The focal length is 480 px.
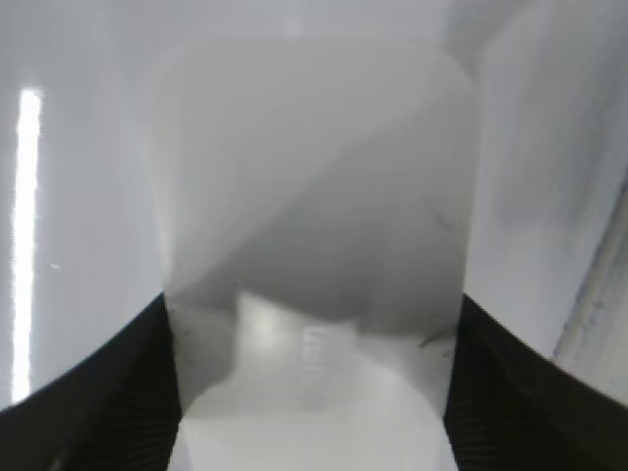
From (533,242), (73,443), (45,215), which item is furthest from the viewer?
(45,215)

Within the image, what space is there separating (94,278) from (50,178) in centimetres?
5.1

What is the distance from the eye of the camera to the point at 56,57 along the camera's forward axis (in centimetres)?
21.0

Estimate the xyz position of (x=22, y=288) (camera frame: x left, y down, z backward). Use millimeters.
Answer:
(145, 35, -239)

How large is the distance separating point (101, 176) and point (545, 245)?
194 mm

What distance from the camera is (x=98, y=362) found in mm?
83

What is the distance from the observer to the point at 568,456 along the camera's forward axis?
6.4 centimetres

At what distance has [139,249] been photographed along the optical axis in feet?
0.756

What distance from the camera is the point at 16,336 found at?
24.7cm

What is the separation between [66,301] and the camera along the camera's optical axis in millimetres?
240

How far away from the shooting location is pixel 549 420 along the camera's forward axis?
6.8cm

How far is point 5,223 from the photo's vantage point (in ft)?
0.758

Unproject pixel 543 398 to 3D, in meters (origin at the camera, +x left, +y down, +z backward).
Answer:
(-0.034, 0.027, -0.073)

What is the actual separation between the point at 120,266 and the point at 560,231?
19.6cm

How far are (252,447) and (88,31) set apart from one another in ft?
0.598

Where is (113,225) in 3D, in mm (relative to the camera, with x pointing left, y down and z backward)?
(96, 4, -228)

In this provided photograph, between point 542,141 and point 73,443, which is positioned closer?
point 73,443

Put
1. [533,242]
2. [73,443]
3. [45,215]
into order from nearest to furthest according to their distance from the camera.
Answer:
[73,443] → [533,242] → [45,215]

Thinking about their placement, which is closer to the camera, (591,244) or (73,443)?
(73,443)

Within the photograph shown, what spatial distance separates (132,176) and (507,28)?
17.4cm

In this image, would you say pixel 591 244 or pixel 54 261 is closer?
pixel 591 244

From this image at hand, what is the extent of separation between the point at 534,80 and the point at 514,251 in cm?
7.3

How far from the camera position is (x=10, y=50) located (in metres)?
0.211
